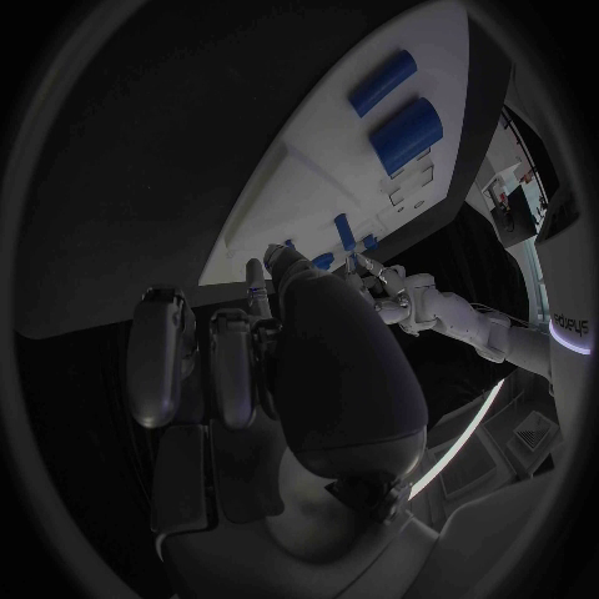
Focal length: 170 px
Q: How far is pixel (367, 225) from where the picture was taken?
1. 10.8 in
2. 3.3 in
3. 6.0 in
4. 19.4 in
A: 1.
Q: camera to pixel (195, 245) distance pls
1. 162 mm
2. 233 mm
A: 1.
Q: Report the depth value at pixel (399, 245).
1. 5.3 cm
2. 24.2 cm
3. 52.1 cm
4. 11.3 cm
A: 3.
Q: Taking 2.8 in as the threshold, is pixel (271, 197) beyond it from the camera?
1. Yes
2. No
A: 1.
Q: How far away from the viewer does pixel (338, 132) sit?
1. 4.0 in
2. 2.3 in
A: 1.
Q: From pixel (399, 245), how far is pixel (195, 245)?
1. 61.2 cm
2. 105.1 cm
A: 1.
